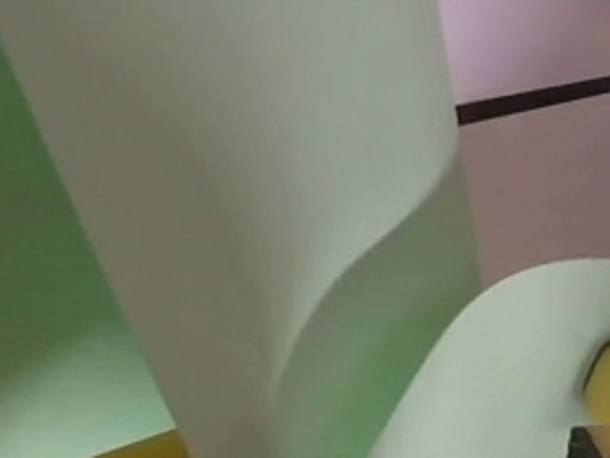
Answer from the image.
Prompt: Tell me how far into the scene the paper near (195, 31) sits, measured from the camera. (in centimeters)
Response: 12.0

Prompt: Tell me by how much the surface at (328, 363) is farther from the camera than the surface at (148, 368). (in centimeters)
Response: 2.4

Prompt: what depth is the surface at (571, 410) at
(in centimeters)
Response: 15.4

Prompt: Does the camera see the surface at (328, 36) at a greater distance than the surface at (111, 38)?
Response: Yes.

